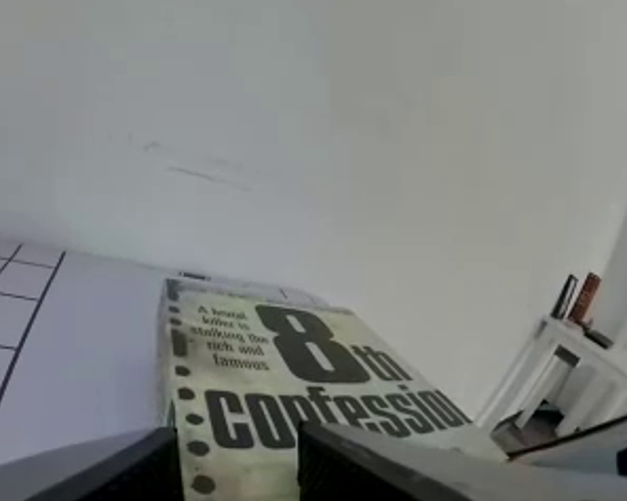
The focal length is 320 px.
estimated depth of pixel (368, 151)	0.47 metres
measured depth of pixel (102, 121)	0.28 metres
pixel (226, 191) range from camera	0.38 metres
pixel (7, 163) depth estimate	0.23 metres
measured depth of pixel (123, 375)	0.18 metres
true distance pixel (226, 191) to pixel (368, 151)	0.22 metres
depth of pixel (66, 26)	0.22 metres
